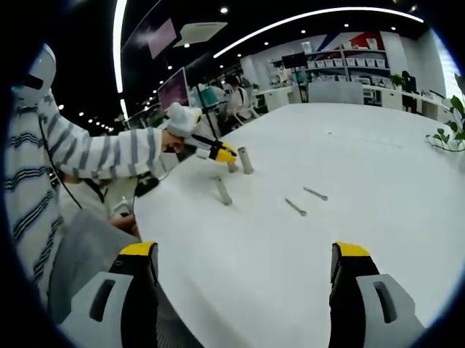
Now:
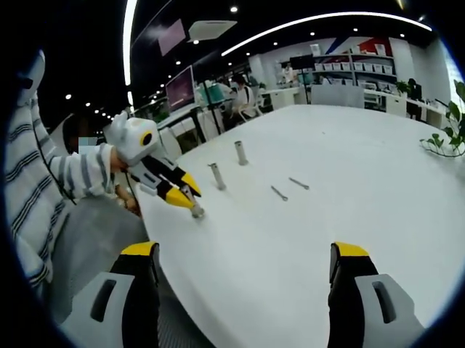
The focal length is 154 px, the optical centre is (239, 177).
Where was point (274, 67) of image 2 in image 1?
[266, 67]
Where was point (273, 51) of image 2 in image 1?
[264, 51]
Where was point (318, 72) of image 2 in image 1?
[311, 69]
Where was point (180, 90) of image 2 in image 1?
[173, 94]
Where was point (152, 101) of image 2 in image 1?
[146, 108]
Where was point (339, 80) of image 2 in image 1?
[332, 76]
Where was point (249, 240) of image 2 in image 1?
[269, 267]
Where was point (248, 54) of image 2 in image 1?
[239, 55]
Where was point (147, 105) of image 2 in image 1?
[140, 112]
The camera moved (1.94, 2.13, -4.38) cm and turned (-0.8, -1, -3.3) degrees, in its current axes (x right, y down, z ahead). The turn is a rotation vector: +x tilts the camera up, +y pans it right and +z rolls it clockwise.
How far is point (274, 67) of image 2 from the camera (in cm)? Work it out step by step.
In image 1: (266, 67)
Lens distortion: too large to triangulate
Depth by eye ≈ 462.4 cm
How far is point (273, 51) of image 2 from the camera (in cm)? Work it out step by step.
In image 1: (264, 51)
Lens distortion: too large to triangulate
Depth by eye ≈ 423.1 cm
